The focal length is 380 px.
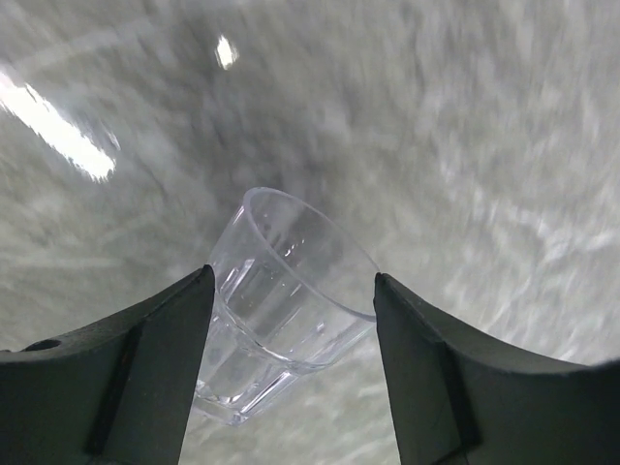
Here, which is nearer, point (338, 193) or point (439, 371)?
point (439, 371)

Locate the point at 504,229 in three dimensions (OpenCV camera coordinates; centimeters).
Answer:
(13.3, -0.4, 25.7)

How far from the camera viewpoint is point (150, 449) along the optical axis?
0.303 ft

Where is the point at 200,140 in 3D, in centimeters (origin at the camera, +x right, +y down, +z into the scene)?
(-5.0, -4.3, 17.5)

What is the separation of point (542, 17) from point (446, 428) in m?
0.21

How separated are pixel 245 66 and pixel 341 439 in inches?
11.70

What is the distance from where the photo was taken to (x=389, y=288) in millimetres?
123

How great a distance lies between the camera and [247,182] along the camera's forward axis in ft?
0.62

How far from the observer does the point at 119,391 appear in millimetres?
78

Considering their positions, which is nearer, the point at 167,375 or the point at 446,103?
the point at 167,375

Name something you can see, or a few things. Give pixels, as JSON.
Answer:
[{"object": "tilted glass", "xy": [281, 325]}]

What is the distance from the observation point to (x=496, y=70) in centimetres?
19.9

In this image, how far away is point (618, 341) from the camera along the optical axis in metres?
0.38

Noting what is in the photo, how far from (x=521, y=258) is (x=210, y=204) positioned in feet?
0.74

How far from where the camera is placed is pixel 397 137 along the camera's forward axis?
0.662ft

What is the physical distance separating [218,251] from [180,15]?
10.9 centimetres

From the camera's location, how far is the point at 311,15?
16.3cm

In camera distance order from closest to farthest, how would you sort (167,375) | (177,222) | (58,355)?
(58,355)
(167,375)
(177,222)
